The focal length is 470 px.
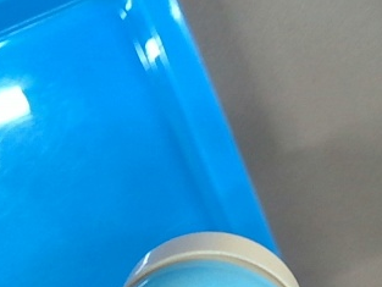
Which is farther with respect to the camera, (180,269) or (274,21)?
(274,21)

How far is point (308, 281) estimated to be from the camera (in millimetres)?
234

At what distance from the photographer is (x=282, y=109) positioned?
0.218 m

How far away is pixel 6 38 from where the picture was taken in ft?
0.717

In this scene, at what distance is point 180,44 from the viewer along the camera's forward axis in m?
0.186

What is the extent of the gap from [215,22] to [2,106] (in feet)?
0.339

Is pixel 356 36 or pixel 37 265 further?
pixel 37 265

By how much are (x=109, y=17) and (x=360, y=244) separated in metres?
0.160

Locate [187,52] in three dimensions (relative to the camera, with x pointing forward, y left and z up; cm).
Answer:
(18.6, 0.1, 3.5)

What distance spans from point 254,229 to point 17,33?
0.134 metres

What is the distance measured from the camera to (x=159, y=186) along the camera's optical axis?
0.741ft

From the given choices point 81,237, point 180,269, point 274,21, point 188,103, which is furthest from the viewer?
point 81,237

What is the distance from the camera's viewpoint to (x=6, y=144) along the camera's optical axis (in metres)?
0.229

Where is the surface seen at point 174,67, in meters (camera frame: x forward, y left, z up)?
(0.187, 0.006, 0.029)

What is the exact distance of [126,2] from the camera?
0.627ft

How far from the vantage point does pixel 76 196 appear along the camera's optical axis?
231mm

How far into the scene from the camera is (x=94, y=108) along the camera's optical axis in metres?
0.221

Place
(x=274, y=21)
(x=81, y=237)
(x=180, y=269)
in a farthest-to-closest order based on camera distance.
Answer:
(x=81, y=237) > (x=274, y=21) > (x=180, y=269)

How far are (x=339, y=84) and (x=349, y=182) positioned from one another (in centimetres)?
4.7

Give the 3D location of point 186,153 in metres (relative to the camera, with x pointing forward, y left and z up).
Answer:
(0.221, 0.002, -0.005)

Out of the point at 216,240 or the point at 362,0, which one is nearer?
the point at 216,240

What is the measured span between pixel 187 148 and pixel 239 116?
2.8cm

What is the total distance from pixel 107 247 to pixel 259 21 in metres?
0.129
